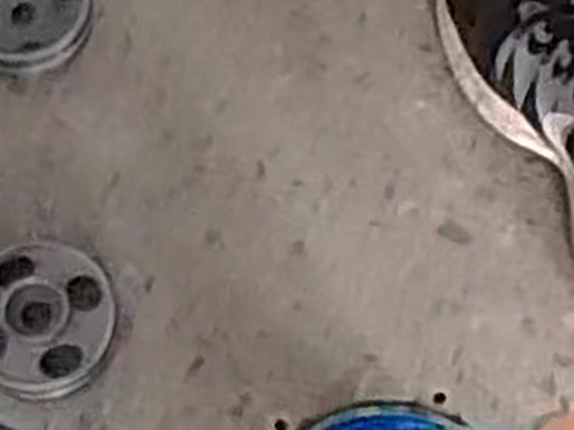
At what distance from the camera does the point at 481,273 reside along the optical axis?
2.283ft

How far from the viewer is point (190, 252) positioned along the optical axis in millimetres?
689

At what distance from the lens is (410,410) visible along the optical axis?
22.85 inches

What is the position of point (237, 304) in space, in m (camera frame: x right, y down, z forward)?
(-0.029, 0.053, 0.680)

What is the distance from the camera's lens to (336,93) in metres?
0.733

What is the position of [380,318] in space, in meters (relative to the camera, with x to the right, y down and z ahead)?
(0.055, 0.061, 0.682)

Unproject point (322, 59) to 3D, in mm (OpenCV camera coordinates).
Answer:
(22, -99, 740)

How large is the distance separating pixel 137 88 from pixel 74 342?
172mm

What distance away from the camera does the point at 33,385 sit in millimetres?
629

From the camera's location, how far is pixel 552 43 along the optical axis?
676 millimetres

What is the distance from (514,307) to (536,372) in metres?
0.040

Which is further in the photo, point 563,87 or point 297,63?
point 297,63

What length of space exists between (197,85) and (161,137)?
1.63 inches

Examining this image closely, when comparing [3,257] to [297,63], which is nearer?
[3,257]

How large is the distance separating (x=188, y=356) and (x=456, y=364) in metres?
0.154

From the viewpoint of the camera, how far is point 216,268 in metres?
0.687

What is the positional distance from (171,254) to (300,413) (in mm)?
122

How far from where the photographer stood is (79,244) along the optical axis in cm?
68.1

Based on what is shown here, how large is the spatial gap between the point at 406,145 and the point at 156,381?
21.4 centimetres

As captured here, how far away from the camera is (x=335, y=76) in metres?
0.736

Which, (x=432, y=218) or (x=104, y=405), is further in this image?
(x=432, y=218)
